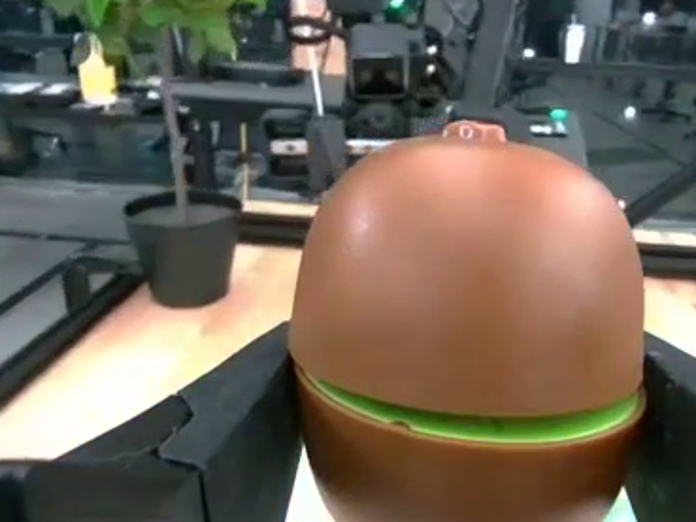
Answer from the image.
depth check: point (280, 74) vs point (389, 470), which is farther Point (280, 74).
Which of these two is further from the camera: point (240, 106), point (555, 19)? Point (555, 19).
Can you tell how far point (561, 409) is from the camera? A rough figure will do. 7 cm.
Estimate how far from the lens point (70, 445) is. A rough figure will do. 45 cm.
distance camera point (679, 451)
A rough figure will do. 7 cm.
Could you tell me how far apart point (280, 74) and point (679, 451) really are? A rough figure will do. 117 cm.
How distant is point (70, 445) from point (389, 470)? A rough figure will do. 44 cm.
